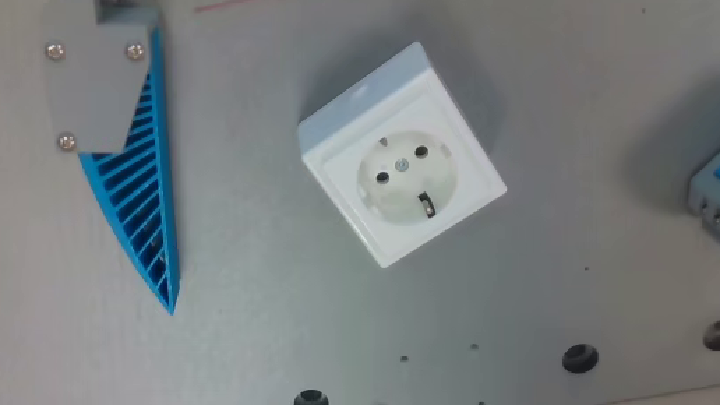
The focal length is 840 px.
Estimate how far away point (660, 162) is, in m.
0.387
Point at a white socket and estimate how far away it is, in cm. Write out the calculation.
Pixel: (392, 152)
Edges: (352, 87), (442, 231)
Span in pixels = sqrt((442 - 352)^2 + (231 - 87)^2) = 170 px
True span: about 7.1 cm
Distance = focal length * true span / span in pixels = 840 * 7.1 / 170 = 35.1 cm
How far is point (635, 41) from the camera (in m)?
0.362
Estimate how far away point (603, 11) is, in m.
0.356
